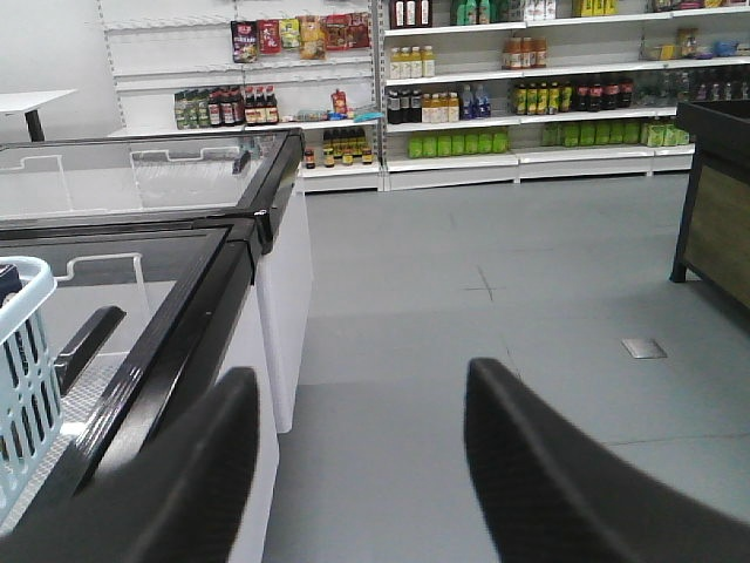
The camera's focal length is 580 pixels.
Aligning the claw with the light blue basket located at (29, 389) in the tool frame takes 25 centimetres left and 18 centimetres down.
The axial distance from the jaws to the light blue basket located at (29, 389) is 27 centimetres.
